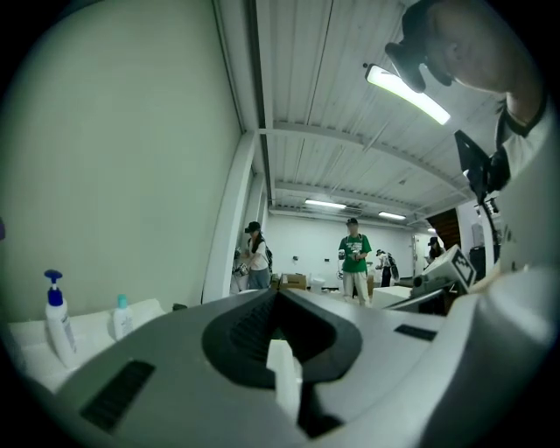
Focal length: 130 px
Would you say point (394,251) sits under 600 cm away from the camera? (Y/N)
Y.
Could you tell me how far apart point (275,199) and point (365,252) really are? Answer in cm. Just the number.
260.5
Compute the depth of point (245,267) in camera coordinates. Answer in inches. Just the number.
65.8
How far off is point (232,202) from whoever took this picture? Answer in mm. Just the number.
1253
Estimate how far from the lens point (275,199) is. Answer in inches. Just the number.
145.8
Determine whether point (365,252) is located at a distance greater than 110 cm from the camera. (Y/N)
Y.
